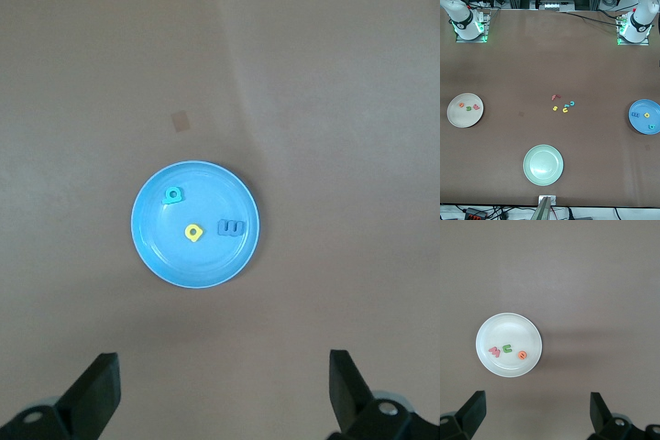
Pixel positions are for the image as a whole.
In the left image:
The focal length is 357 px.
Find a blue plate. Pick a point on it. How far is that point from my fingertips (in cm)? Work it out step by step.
Where the fingertips would meet: pixel (226, 358), depth ≈ 16.4 cm
Blue plate: pixel (164, 252), depth ≈ 56.9 cm
Ahead = object depth - fingertip depth = 56.9 - 16.4 = 40.5 cm
Right of the fingertips ≈ -12.4 cm
Down from the fingertips ≈ -1.7 cm
Distance = √(ahead² + right² + down²) = √(40.5² + (-12.4)² + (-1.7)²) = 42.4 cm
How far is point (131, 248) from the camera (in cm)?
57.7
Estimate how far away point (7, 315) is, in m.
0.594
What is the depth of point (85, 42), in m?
0.541
